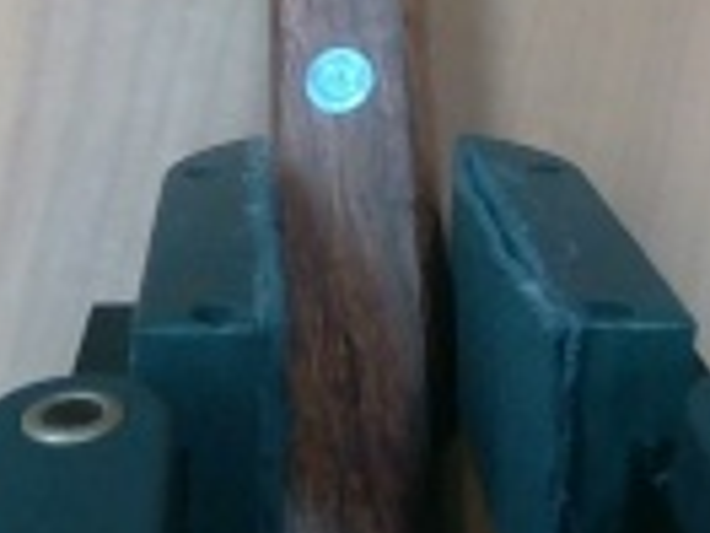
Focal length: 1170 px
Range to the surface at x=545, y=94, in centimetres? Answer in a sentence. The camera is separated from the surface at x=545, y=94 by 11.6 centimetres.
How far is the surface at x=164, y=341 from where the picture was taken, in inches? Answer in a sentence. From the viewpoint of this photo, the surface at x=164, y=341 is 3.0 inches away.
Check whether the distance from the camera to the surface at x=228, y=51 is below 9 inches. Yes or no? yes
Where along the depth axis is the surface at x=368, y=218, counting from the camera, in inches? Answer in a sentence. In camera coordinates, the surface at x=368, y=218 has a depth of 3.9 inches.
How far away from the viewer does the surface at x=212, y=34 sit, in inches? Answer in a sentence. The distance from the camera to the surface at x=212, y=34 is 4.9 inches.
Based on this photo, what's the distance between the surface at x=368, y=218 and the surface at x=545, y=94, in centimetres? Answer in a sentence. The surface at x=545, y=94 lies at a distance from the surface at x=368, y=218 of about 2.7 centimetres.
